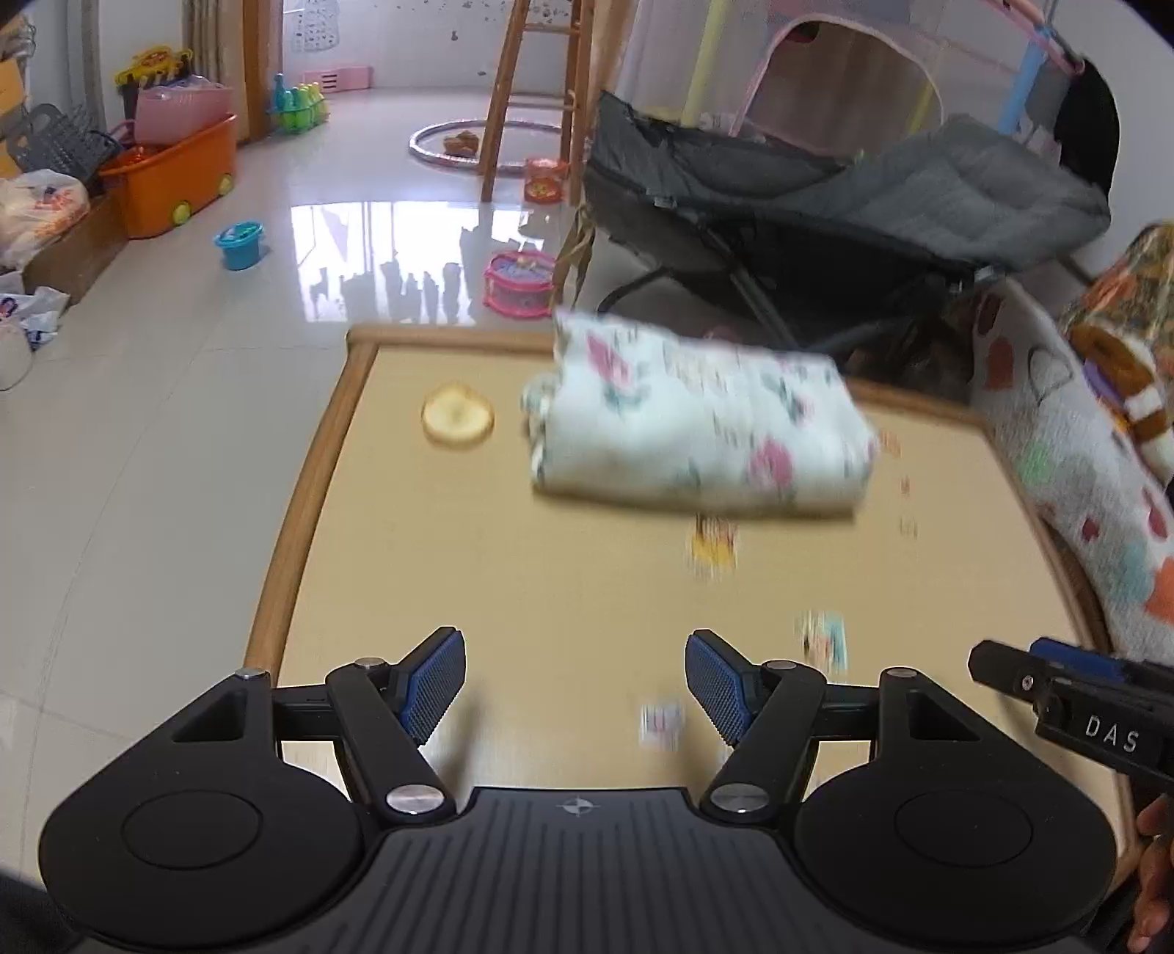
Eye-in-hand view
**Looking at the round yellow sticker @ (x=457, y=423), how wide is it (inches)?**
1.6 in.

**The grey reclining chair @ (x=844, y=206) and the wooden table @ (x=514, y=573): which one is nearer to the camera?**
The wooden table.

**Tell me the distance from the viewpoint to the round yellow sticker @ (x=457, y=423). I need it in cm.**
27.6 cm.

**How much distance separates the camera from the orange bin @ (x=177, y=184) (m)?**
1.215 m.

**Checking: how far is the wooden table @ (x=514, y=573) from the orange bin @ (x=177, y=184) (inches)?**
77.8 in.

